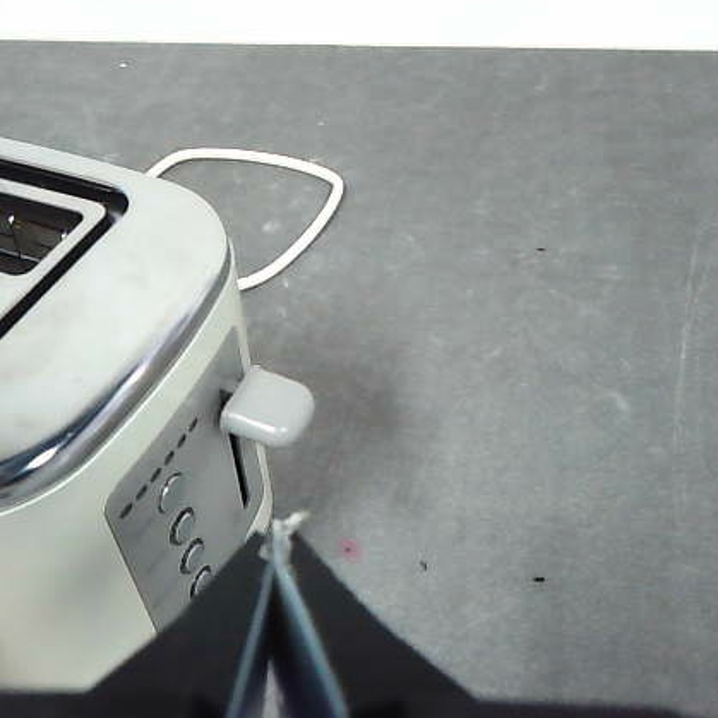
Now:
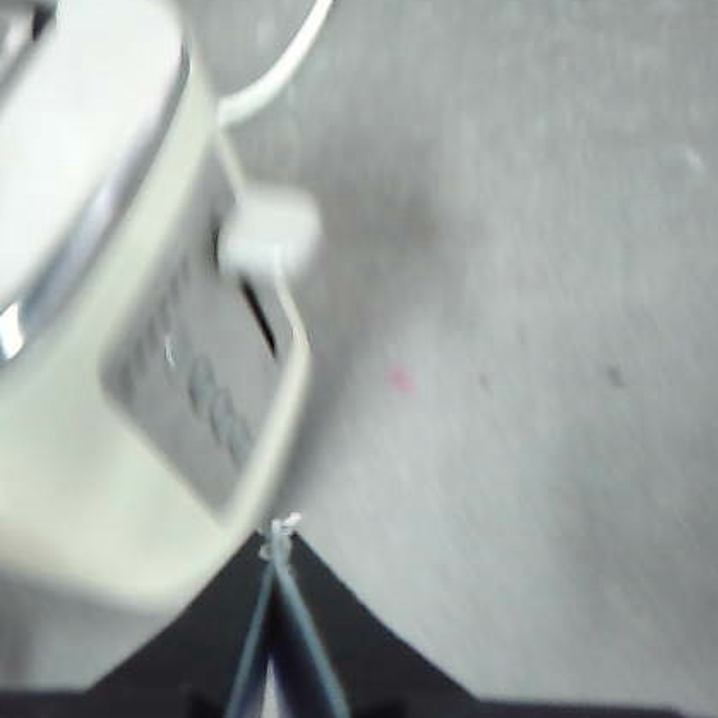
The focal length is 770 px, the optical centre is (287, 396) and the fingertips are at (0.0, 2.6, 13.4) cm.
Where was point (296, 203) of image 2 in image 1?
[295, 388]
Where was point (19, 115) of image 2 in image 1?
[83, 285]
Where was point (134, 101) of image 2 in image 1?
[182, 289]
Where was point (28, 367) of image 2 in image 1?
[47, 498]
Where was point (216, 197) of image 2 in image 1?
[230, 373]
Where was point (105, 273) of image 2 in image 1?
[132, 426]
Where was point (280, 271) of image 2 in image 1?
[271, 442]
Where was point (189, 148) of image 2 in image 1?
[218, 332]
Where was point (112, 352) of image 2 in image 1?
[120, 494]
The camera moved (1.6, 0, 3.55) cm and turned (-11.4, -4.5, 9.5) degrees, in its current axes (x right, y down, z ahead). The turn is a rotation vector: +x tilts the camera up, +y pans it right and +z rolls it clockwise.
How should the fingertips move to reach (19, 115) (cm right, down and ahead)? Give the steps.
Same point in image 1: (83, 285)
Lens distortion: small
Corrected for the turn = (83, 285) rotated by (11.4, 4.5, -9.5) degrees = (110, 158)
Disparity in x = 110 - 19 = 91 px
Pixels from centre = 110 - 287 = -177 px
Depth = (focal length * move right - pixels from centre * move ahead) / disparity = (770 * 1.6 - (-177) * 3.55) / 91 = (1232 - (-628.35)) / 91 = 1860.35 / 91 = 20.4 cm
Right of the camera = (x - centre x) * depth / focal length = (19 - 287) * 20.4 / 770 = -7.1 cm
Down from the camera = (y - centre y) * depth / focal length = (115 - 396) * 20.4 / 770 = -7.4 cm
From the fingertips = (right, down, depth) - fingertips = (-7.1, -7.4, 20.4) - (0.0, 2.6, 13.4) = (-7.1, -10.0, 7.0) cm
Is that point where the fingertips would close? no
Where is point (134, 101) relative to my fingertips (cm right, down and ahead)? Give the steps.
Same point in image 1: (182, 289)
Lens distortion: small
Corrected for the turn = (182, 289) rotated by (11.4, 4.5, -9.5) degrees = (210, 143)
Disparity in x = 210 - 134 = 76 px
Pixels from centre = 210 - 287 = -77 px
Depth = (focal length * move right - pixels from centre * move ahead) / disparity = (770 * 1.6 - (-77) * 3.55) / 76 = (1232 - (-273.35)) / 76 = 1505.35 / 76 = 19.8 cm
Right of the camera = (x - centre x) * depth / focal length = (134 - 287) * 19.8 / 770 = -3.9 cm
Down from the camera = (y - centre y) * depth / focal length = (101 - 396) * 19.8 / 770 = -7.6 cm
From the fingertips = (right, down, depth) - fingertips = (-3.9, -7.6, 19.8) - (0.0, 2.6, 13.4) = (-3.9, -10.2, 6.4) cm
Is that point where the fingertips would close? no
